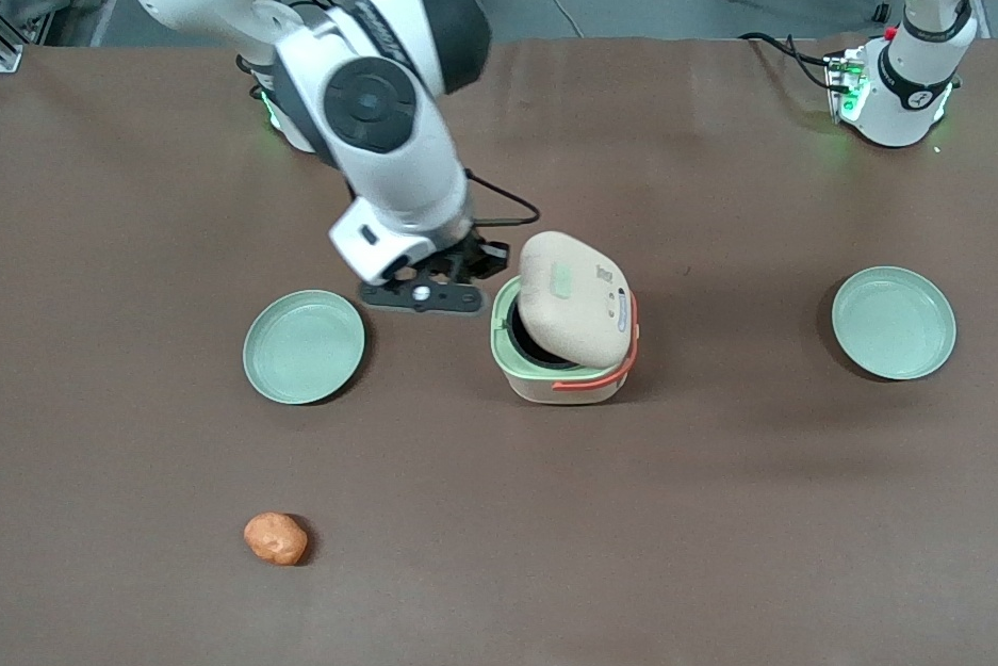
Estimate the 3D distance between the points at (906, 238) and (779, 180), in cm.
24.1
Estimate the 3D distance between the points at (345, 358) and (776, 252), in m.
0.75
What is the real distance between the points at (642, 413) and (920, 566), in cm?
46.0
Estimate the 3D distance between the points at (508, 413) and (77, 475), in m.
0.67
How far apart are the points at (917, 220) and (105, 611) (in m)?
1.42
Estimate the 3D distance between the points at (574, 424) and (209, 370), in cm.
60.9
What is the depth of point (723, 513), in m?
1.05
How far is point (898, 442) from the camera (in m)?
1.08
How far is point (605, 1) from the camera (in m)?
2.48
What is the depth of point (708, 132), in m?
1.29
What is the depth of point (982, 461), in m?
1.07
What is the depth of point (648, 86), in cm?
132.5
